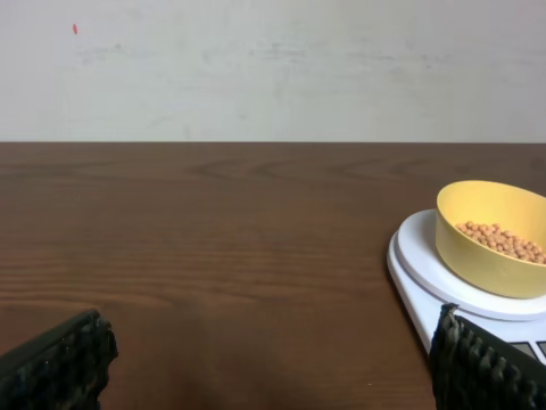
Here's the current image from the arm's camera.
Sideways, where's the scale at (x=421, y=273) compared to the fingertips, in mm? Count left as positive. -123
Measured only along the gripper's pointing direction, how far away from the fingertips is the scale at (x=421, y=273), in mm? 182
